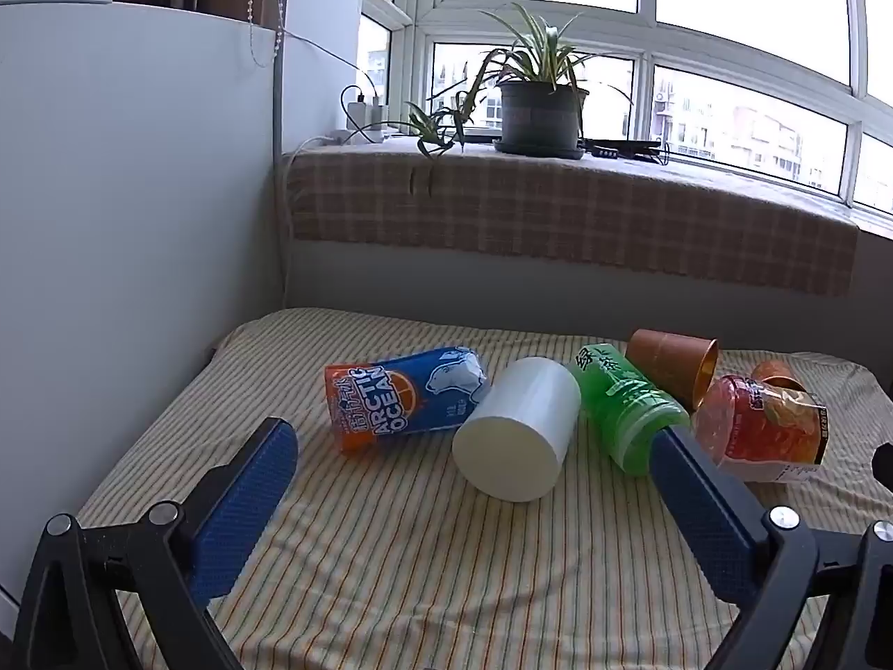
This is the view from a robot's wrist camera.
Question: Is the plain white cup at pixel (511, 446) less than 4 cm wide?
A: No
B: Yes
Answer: A: No

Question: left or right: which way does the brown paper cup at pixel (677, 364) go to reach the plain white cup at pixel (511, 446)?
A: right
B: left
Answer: B: left

